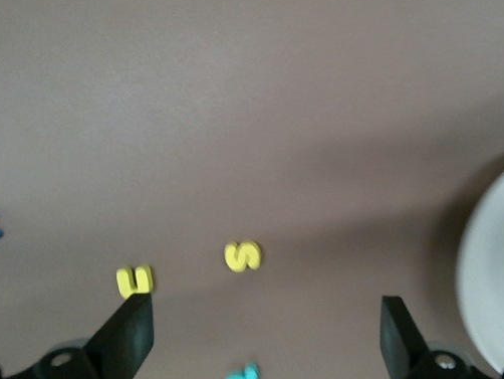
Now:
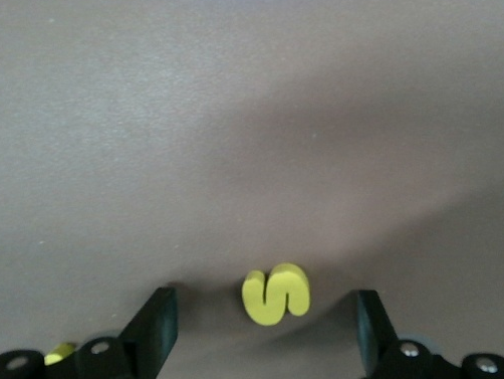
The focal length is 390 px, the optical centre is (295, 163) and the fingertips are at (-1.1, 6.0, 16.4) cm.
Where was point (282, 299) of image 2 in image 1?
[245, 259]
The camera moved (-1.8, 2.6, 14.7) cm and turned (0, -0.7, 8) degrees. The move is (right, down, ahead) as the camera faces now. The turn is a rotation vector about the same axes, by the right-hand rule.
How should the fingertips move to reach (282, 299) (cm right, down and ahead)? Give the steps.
Match in image 1: (245, 259)
Lens distortion: small
With the camera's turn undone = (245, 259) rotated by (0, 0.7, -8) degrees = (264, 265)
Disparity in y = 265 - 299 = -34 px
Pixels from centre = 265 - 163 = 102 px
Depth = (focal length * move down - pixels from centre * move ahead) / disparity = (390 * 2.6 - 102 * 14.7) / (-34) = (1014 - 1499.4) / (-34) = -485.4 / (-34) = 14.3 cm
Right of the camera = (x - centre x) * depth / focal length = (282 - 295) * 14.3 / 390 = -0.5 cm
Down from the camera = (y - centre y) * depth / focal length = (299 - 163) * 14.3 / 390 = 5.0 cm
Offset = (right, down, depth) - fingertips = (-0.5, 5.0, 14.3) - (-1.1, 6.0, 16.4) = (0.6, -1.0, -2.1) cm
Between the fingers? maybe
